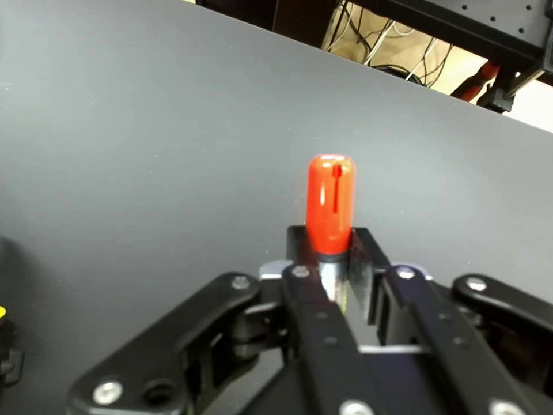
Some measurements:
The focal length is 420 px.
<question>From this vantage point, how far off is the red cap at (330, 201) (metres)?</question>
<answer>Roughly 0.158 metres from the viewpoint.</answer>
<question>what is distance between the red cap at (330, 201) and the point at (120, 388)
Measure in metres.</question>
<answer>It comes to 0.100 metres.</answer>
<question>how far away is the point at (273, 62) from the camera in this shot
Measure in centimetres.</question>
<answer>It's about 39.5 centimetres away.</answer>
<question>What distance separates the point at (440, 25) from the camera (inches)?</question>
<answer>About 17.6 inches from the camera.</answer>
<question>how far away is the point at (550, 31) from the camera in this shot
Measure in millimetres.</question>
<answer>About 432 millimetres.</answer>
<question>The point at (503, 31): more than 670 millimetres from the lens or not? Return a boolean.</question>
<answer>False</answer>
